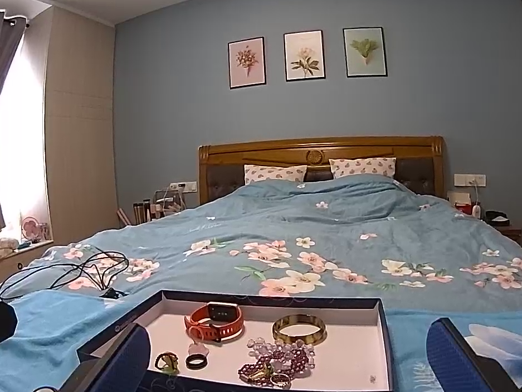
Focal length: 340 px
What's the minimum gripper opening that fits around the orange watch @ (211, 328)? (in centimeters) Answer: Looks like 7.0 cm.
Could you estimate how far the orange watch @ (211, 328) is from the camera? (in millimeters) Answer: I'd say 368 mm.
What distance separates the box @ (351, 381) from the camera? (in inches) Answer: Around 11.4 in.
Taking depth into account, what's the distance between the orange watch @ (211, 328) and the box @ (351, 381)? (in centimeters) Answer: Close to 16.6 cm.
